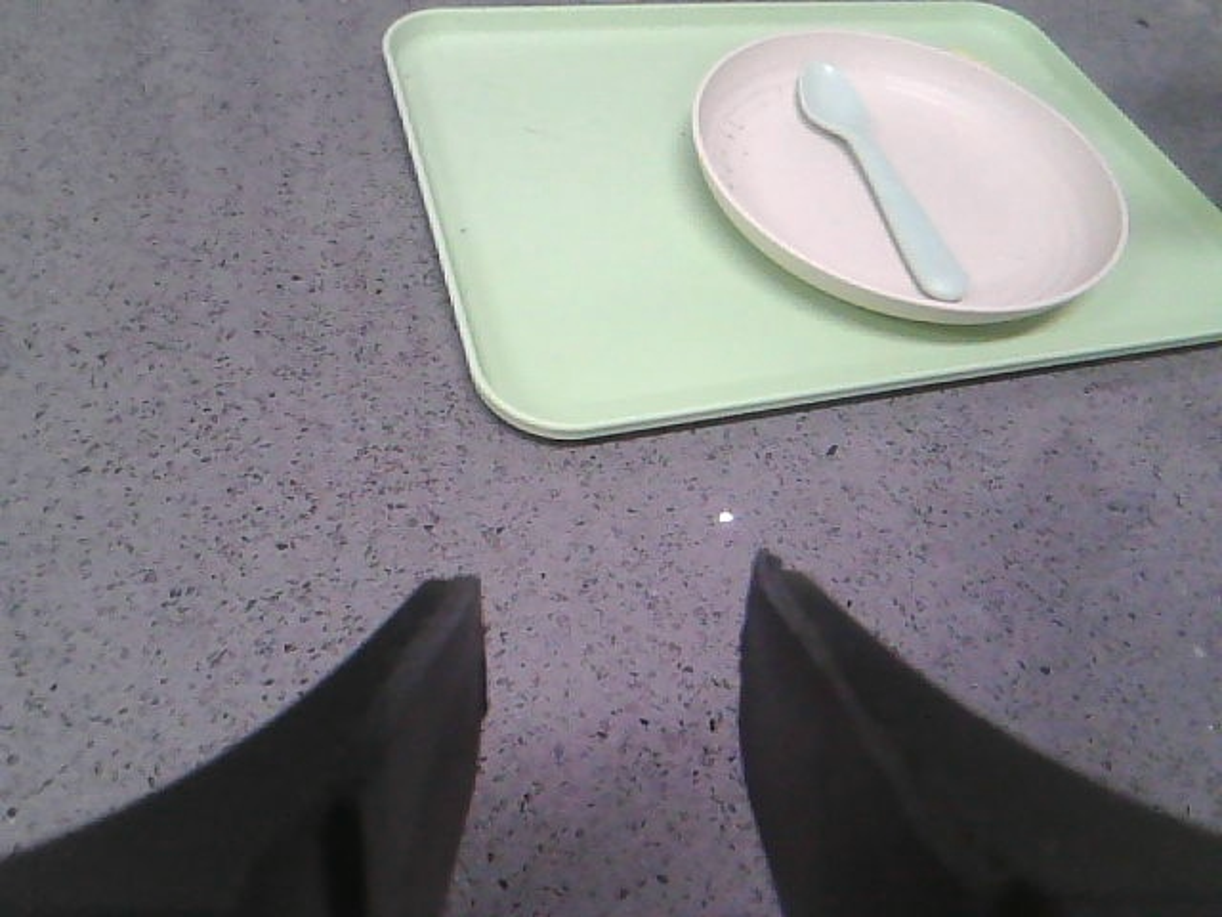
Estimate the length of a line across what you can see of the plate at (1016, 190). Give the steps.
Real size: about 19.3 cm
Edges: (694, 118), (1125, 241)
Apparent size = sqrt((1125 - 694)^2 + (241 - 118)^2) = 448 px
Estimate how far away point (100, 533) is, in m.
0.286
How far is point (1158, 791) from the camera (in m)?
0.283
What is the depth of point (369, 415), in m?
0.327
